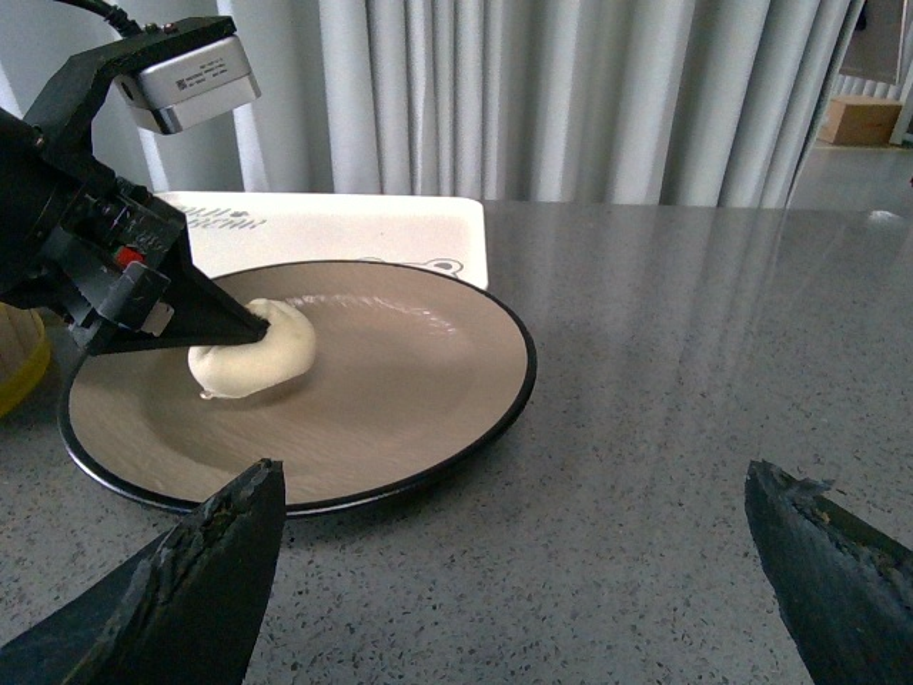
In gripper-forward terms, how far away is the yellow-rimmed wooden steamer basket at [23, 341] from the tips?
a. 5.9 inches
b. 16.4 inches
c. 8.3 inches
d. 11.7 inches
c

Do we move right or left to line up with the plate at [422, 371]?
a. left
b. right
a

How far sideways must you move the gripper to be aligned with the yellow-rimmed wooden steamer basket at [23, 341]?
a. 10.4 inches to the right
b. 10.4 inches to the left
b

Along the gripper's forward direction, how far do the fingertips have left to the plate at [422, 371]?
a. 3.8 inches
b. 5.4 inches
c. 2.7 inches
d. 7.6 inches
d

